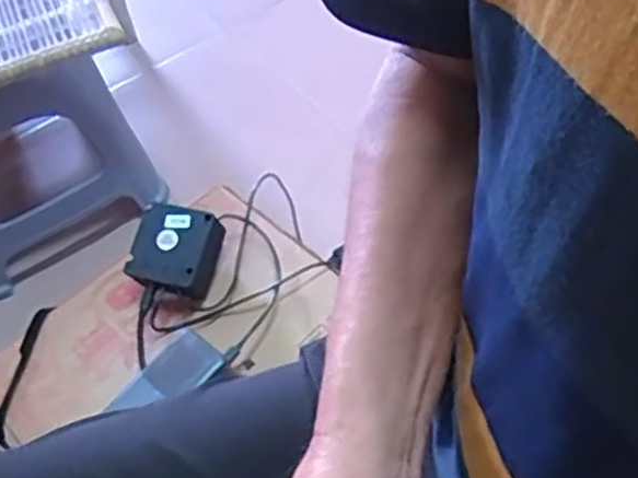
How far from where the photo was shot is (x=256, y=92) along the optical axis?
138.6cm

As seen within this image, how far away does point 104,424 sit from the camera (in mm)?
484

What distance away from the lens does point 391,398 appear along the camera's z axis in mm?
343

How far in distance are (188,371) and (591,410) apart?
0.448 meters

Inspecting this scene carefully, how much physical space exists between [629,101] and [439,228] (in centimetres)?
17.3

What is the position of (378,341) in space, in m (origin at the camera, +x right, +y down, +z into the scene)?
(0.026, 0.045, 0.353)

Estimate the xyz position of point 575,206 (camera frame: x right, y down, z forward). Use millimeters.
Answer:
(81, -10, 248)

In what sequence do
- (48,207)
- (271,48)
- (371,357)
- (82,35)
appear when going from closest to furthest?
(371,357) < (82,35) < (48,207) < (271,48)

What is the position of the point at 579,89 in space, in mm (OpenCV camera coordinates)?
(78, -45, 232)

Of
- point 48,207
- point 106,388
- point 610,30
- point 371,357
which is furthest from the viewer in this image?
point 48,207

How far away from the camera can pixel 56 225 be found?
3.500 feet

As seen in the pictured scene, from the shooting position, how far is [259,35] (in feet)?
4.540

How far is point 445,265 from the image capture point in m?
0.381

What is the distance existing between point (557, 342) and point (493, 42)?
0.108 meters

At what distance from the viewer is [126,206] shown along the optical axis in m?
1.130

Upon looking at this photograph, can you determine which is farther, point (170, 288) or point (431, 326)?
point (170, 288)

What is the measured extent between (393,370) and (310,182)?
107.7 centimetres

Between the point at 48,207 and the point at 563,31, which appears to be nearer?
the point at 563,31

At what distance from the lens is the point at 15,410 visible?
2.327 feet

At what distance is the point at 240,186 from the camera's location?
1.369m

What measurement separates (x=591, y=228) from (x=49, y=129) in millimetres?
1142

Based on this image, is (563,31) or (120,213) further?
(120,213)

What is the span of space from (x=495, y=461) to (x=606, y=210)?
13.7 centimetres
